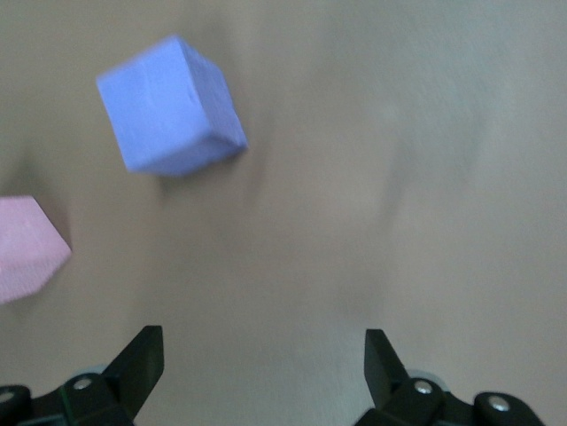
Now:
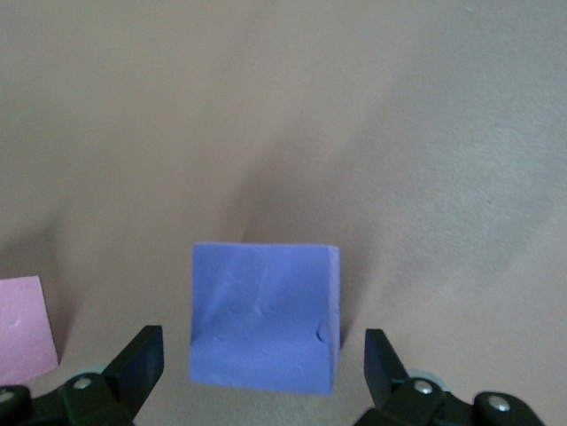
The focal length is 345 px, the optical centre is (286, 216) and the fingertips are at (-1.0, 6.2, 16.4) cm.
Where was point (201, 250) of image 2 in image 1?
[104, 83]
